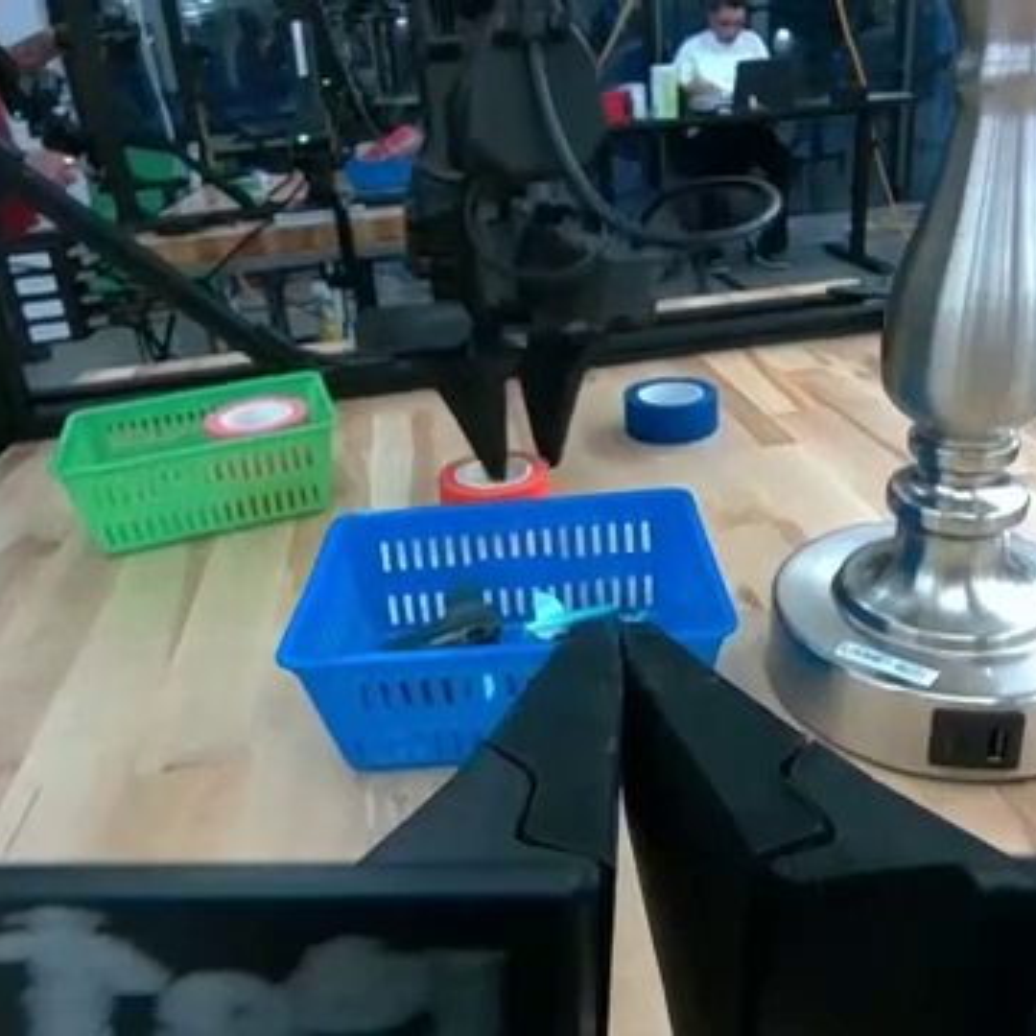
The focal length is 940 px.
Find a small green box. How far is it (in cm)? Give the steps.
Position in the image: (168, 484)
Edge pixels: (68, 487), (328, 440)
Size in the image = sqrt((328 - 68)^2 + (487 - 440)^2) = 264 px
Real size ≈ 13.7 cm
Distance from the camera = focal length * real size / size in the image = 940 * 13.7 / 264 = 48.8 cm
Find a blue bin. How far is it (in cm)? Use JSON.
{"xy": [611, 548], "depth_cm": 40.7}
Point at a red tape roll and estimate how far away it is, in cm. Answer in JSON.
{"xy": [464, 479], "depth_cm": 52.4}
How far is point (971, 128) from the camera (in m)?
0.275
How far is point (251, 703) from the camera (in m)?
0.386
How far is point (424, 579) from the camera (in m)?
0.411
